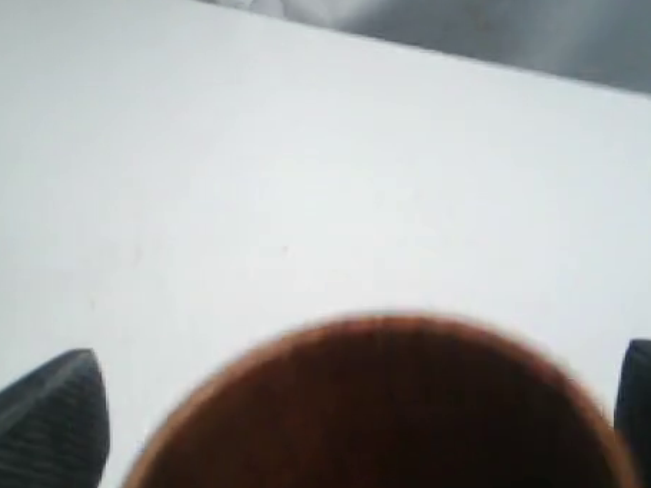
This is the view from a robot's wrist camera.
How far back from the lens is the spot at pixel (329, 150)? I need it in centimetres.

Approximately 32.4 centimetres.

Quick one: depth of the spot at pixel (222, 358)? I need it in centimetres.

Estimated at 21.7 centimetres.

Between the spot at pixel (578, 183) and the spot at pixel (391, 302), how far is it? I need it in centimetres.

~9.8 centimetres

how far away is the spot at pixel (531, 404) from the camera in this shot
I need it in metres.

About 0.100 metres.

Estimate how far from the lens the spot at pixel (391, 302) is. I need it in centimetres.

The spot at pixel (391, 302) sits about 22.8 centimetres away.

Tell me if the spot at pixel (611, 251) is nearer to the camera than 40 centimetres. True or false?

true

